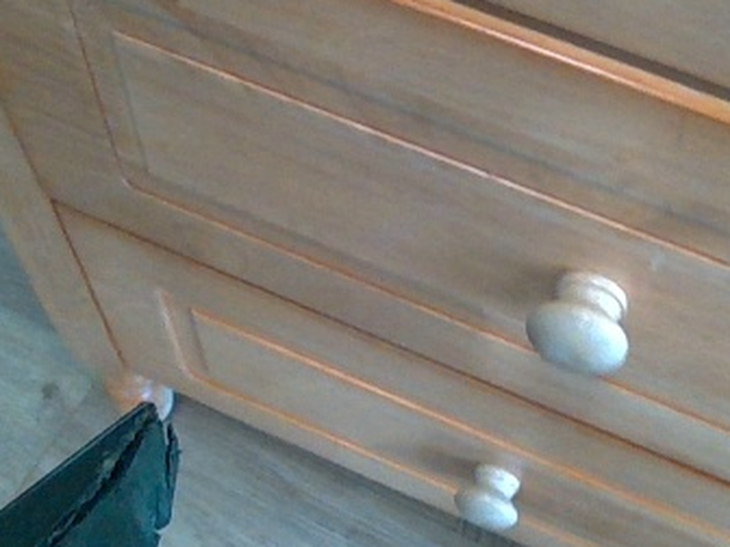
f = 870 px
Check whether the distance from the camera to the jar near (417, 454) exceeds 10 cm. Not in frame
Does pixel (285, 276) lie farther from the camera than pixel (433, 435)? No
